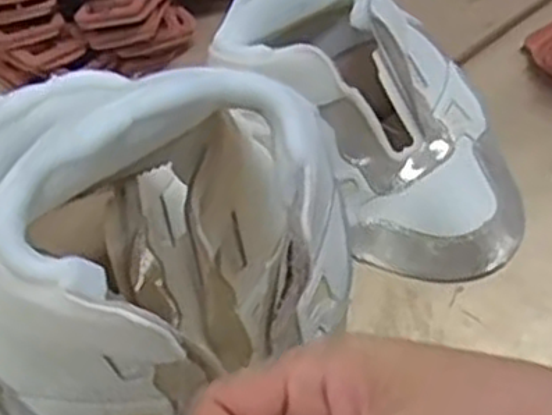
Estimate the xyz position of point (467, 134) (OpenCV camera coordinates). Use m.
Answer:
(0.124, -0.047, 0.576)

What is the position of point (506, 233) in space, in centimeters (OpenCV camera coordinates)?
(14.2, 1.6, 54.8)

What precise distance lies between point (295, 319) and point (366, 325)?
10.6 cm

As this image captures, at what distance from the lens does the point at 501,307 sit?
1.692 feet

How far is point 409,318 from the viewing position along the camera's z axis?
510 mm

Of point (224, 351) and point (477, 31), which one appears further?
point (477, 31)

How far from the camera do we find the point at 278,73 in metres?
0.529

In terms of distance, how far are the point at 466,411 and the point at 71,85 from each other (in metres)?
0.239

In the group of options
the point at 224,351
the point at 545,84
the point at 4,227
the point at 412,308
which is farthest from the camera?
the point at 545,84

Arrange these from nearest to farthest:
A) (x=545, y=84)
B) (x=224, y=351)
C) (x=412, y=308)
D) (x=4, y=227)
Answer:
(x=4, y=227)
(x=224, y=351)
(x=412, y=308)
(x=545, y=84)

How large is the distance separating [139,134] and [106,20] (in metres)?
0.280

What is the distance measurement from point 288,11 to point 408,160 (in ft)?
0.418

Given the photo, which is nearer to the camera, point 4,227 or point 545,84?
point 4,227

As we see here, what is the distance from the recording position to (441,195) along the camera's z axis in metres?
0.543

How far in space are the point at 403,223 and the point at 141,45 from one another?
0.686ft

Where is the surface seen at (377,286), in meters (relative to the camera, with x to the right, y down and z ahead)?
(0.059, 0.046, 0.522)

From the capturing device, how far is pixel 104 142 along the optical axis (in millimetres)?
326

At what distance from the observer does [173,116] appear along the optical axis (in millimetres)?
332

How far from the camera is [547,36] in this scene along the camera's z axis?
2.021ft

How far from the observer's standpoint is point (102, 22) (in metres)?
0.587

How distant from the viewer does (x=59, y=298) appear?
0.333 m

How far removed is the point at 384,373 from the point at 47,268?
5.60 inches

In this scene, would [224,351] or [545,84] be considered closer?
[224,351]
